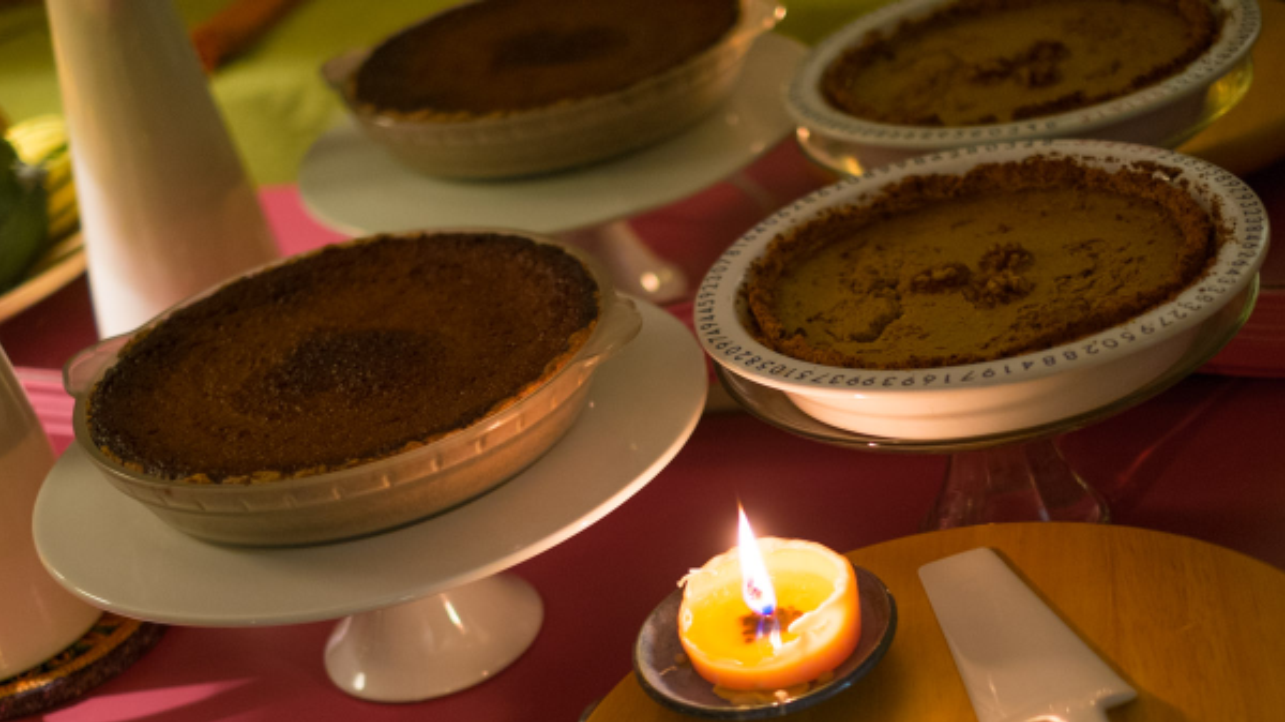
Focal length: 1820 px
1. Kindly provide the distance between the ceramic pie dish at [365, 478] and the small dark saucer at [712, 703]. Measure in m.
0.176 m
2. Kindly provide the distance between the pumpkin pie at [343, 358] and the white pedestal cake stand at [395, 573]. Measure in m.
0.153 m
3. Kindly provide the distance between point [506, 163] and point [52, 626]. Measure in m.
0.378 m
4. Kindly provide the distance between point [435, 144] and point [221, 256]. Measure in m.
0.146 m
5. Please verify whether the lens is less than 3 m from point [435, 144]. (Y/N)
Y
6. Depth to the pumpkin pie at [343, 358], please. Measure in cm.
87.6 cm
